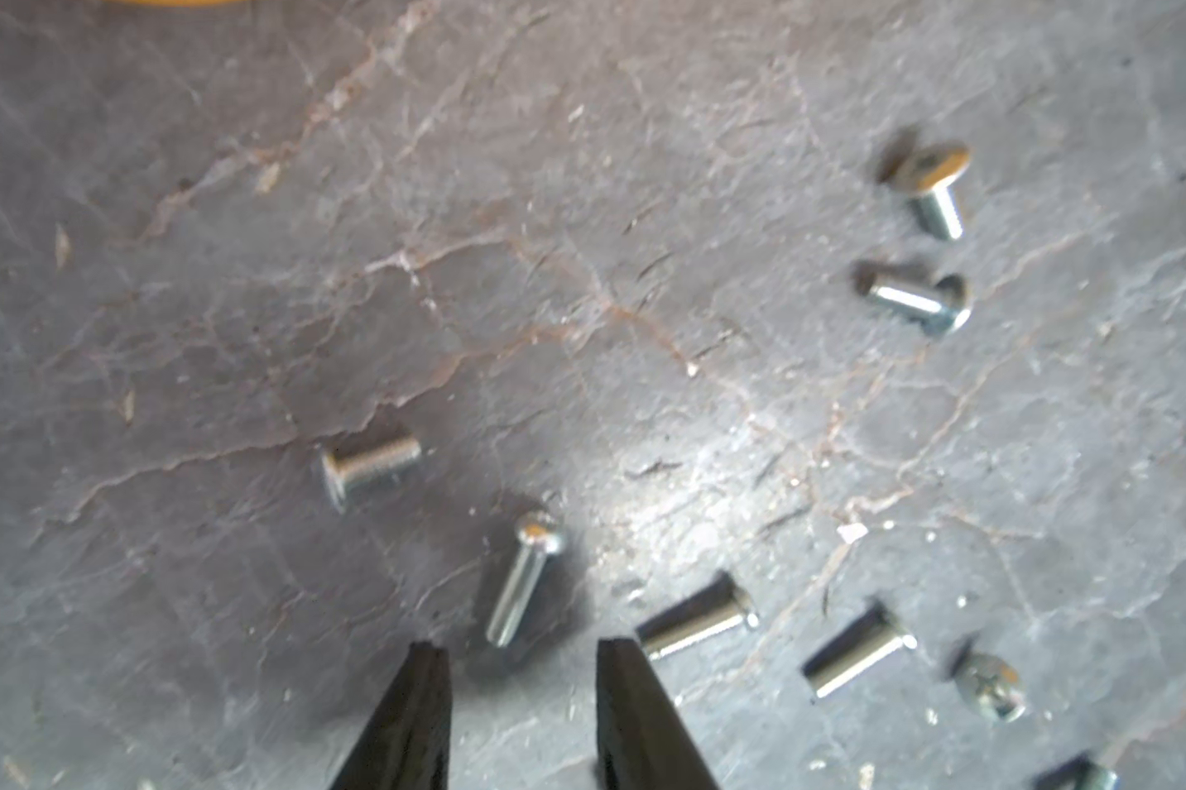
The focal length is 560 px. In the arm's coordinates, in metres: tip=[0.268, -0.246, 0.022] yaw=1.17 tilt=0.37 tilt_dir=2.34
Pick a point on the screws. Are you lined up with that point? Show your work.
Screws: at (371, 467)
Going straight down, the gripper lands at: (507, 642)
Error right in the picture ≈ -0.023 m
Error up in the picture ≈ 0.035 m
Picture right, in the arm's axes = (cos(yaw), sin(yaw)) = (cos(1.17), sin(1.17)) = (0.390, 0.921)
Picture up, in the arm's axes = (-sin(yaw), cos(yaw)) = (-0.921, 0.390)
Move = error right · picture right + error up · picture up = -0.023 · (0.390, 0.921) + 0.035 · (-0.921, 0.390) = (-0.041, -0.008) m
Target = tip + move = (0.268, -0.246) + (-0.041, -0.008) = (0.227, -0.254) m
Distance to move = √((-0.041)² + (-0.008)²) = 0.042 m
Lined up (within 0.02 m)? 0.042 ≥ 0.02, so no
